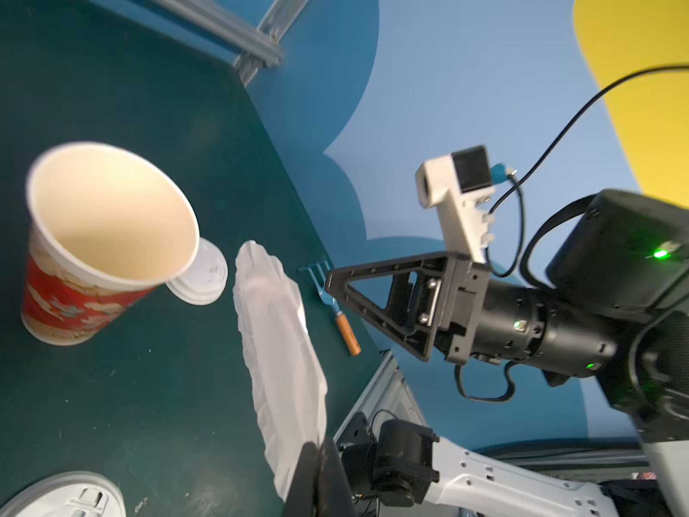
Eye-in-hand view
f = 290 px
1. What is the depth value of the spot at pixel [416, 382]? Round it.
Roughly 68 cm.
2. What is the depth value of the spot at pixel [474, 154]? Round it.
Roughly 23 cm.
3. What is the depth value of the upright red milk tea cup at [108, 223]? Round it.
Roughly 19 cm.
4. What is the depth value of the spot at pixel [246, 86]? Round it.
Roughly 65 cm.
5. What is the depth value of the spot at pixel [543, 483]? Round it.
Roughly 36 cm.
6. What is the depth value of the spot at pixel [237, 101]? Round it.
Roughly 58 cm.
